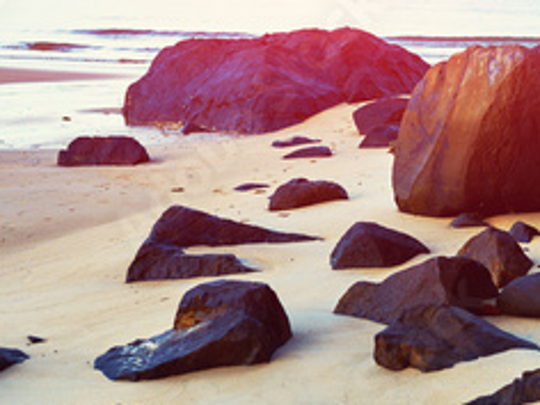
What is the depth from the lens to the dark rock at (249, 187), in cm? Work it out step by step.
Edges: (233, 188), (269, 184)
Real size across the view ~ 36.3 cm
Size in pixels = sqrt((269 - 233)**2 + (188 - 184)**2) = 36 px
Focal length ~ 1000 px
Distance = focal length * real size / size in pixels = 1000 * 36.3 / 36 = 1008.3 cm
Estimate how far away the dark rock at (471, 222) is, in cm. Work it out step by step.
Edges: (448, 224), (487, 222)
Real size across the view ~ 27.8 cm
Size in pixels = sqrt((487 - 448)**2 + (224 - 222)**2) = 39 px
Distance = focal length * real size / size in pixels = 1000 * 27.8 / 39 = 712.8 cm
